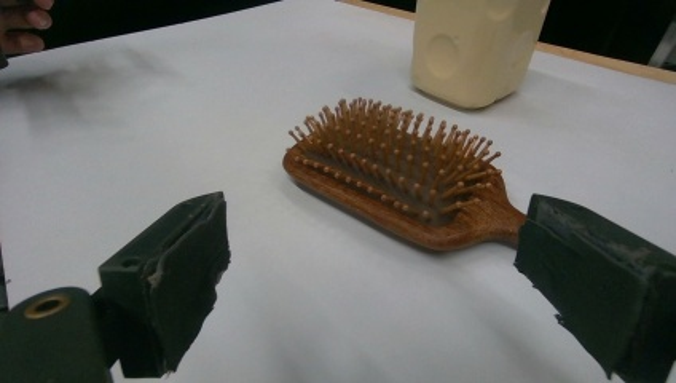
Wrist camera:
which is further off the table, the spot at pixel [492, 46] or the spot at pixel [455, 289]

the spot at pixel [492, 46]

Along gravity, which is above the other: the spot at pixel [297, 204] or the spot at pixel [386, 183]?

the spot at pixel [386, 183]

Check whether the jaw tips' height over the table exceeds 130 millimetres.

no

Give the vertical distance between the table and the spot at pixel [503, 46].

approx. 55 millimetres

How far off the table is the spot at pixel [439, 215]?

approx. 17 millimetres

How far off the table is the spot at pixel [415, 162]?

approx. 28 millimetres

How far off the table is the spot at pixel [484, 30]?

approx. 67 millimetres

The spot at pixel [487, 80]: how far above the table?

approx. 29 millimetres

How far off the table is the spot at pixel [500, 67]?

approx. 38 millimetres

